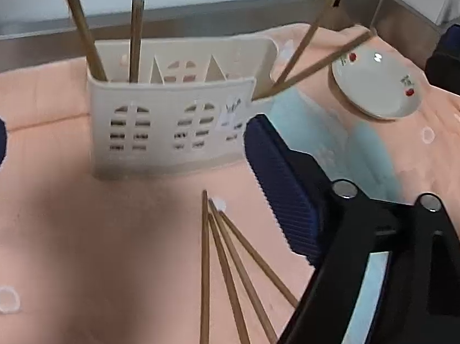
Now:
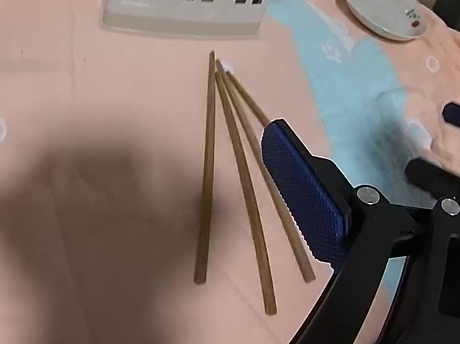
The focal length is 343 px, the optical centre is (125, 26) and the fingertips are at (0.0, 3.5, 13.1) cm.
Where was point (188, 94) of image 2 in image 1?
[182, 242]
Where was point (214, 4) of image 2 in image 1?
[204, 147]
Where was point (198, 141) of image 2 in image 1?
[194, 292]
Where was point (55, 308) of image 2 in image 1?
out of view
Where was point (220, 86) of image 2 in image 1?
[214, 227]
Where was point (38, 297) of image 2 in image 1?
out of view
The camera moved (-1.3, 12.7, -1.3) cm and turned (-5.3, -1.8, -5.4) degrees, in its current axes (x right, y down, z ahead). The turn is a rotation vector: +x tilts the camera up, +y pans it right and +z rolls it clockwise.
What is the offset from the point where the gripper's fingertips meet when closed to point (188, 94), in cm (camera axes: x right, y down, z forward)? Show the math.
Match in image 1: (182, 242)
Lens distortion: too large to triangulate
Estimated depth ≈ 31.2 cm
Right of the camera ≈ 5.9 cm
Down from the camera ≈ 6.4 cm
Offset = (right, down, depth) - fingertips = (5.9, 6.4, 31.2) - (0.0, 3.5, 13.1) = (5.9, 2.9, 18.1) cm
Would closing now pinch that exact spot? no
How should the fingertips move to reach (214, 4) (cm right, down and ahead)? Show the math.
Match in image 1: (204, 147)
Lens distortion: too large to triangulate
Estimated depth ≈ 35.7 cm
Right of the camera ≈ 9.5 cm
Down from the camera ≈ -2.3 cm
Offset = (right, down, depth) - fingertips = (9.5, -2.3, 35.7) - (0.0, 3.5, 13.1) = (9.5, -5.8, 22.6) cm
Would closing now pinch that exact spot? no
